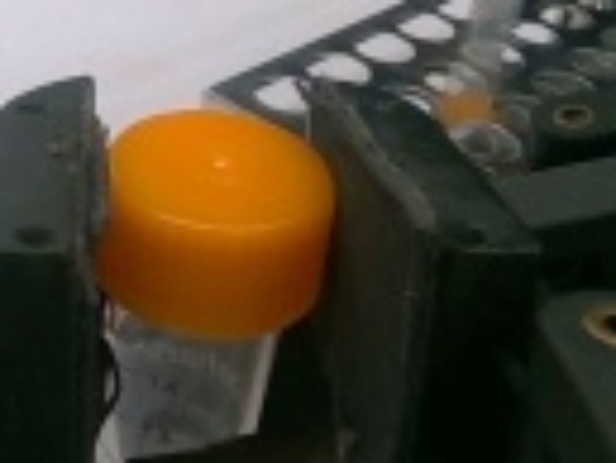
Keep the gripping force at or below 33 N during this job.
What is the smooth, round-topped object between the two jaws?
It is a cap on a translucent container.

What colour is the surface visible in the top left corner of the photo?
White or pale grey

i need the depth for the surface at x=59, y=116
Report lengths in mm. No need to be exact. Just the number.
97

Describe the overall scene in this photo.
Two dark gripper jaws are on either side of a translucent container with a large, bright orange cap. Behind them is a dark rack with rows of round holes, some of which hold clear items, and a pale surface fills the upper left.

Estimate the real-world distance between the surface at x=355, y=236 and the orange cap at pixel x=217, y=226. Report lengths in mm. No need to be exact. Just the number.
12

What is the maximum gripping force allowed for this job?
The maximum gripping force allowed is 33 N.

